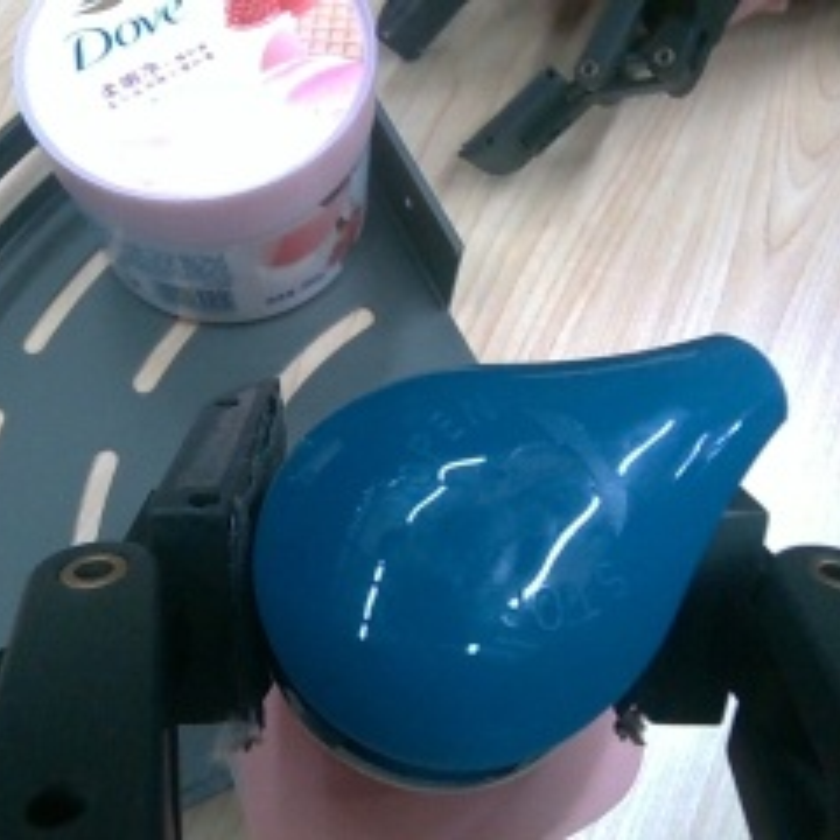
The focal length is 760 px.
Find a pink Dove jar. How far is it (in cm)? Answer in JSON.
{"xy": [197, 99], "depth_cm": 19.5}
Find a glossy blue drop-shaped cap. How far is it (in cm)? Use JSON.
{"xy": [495, 505], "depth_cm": 7.5}
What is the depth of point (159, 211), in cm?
19.0
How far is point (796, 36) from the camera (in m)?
0.30
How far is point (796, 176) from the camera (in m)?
0.27
